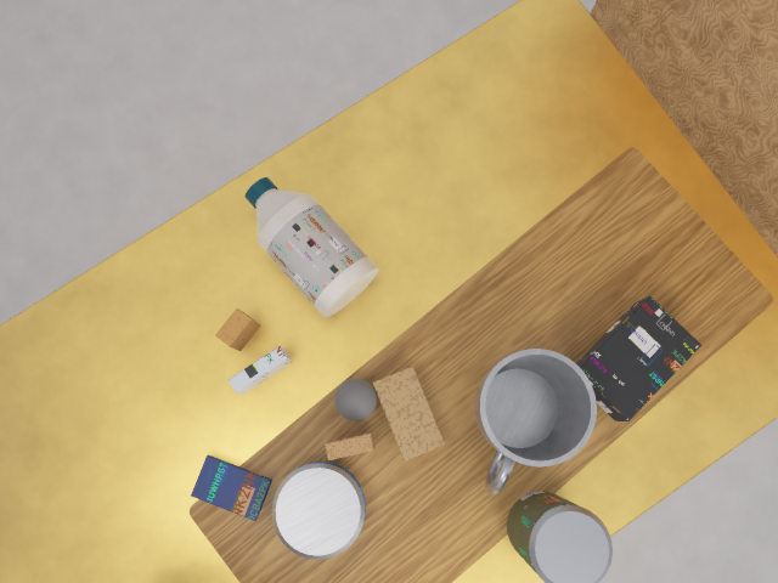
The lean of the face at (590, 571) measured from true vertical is 90°.
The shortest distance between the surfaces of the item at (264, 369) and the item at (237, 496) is 6.6cm.
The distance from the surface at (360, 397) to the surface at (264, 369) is 9.3cm.
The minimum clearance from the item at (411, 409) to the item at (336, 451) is 1.9cm.
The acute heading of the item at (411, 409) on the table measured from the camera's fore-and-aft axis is 21°.
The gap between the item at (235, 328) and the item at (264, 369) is 2.3cm.
